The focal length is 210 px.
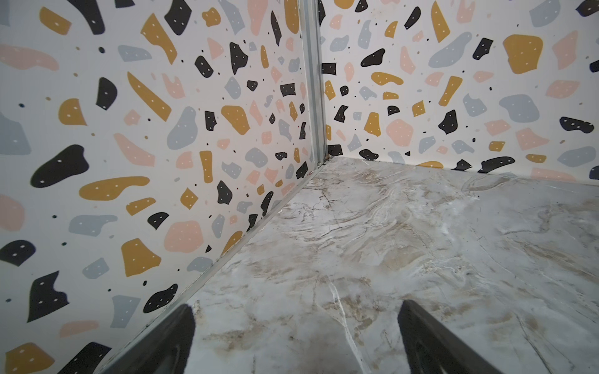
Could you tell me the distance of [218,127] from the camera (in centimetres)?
35.2

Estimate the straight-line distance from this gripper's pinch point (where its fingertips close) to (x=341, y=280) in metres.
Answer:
0.185

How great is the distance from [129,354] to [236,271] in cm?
24.1

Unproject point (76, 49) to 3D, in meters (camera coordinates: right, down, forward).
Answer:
(-0.219, -0.138, 0.211)

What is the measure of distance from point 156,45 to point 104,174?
0.532ft

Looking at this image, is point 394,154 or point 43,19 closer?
point 43,19

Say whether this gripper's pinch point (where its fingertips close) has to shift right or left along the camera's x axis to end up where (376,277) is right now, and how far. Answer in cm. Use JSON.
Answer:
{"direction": "right", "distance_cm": 10.1}

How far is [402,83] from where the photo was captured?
0.440 metres

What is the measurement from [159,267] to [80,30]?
0.899 ft

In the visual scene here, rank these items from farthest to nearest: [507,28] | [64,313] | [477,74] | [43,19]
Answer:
1. [477,74]
2. [507,28]
3. [64,313]
4. [43,19]

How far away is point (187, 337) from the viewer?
87 mm

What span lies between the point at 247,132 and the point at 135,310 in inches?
12.42

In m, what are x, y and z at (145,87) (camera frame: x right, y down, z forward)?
(-0.187, -0.127, 0.262)

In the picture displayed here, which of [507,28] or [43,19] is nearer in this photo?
[43,19]

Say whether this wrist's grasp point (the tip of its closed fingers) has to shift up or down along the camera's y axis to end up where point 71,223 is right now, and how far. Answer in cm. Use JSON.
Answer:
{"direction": "up", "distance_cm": 2.3}

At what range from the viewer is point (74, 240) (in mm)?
234

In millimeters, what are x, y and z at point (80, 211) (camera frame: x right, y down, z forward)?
(-239, 15, 233)

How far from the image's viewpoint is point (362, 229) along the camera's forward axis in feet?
1.085

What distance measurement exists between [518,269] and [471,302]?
0.256ft

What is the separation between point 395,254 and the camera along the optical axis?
0.283 metres

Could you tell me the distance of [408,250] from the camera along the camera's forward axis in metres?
0.285

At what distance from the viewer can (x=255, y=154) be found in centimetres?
43.0

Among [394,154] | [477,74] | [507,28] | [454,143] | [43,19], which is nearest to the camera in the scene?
[43,19]

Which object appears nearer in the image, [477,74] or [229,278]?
[229,278]

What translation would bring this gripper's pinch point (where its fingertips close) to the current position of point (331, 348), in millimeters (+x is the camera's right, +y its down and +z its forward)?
(36, 88, 110)

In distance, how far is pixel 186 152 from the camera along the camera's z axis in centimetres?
31.6

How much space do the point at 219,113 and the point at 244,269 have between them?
239 millimetres
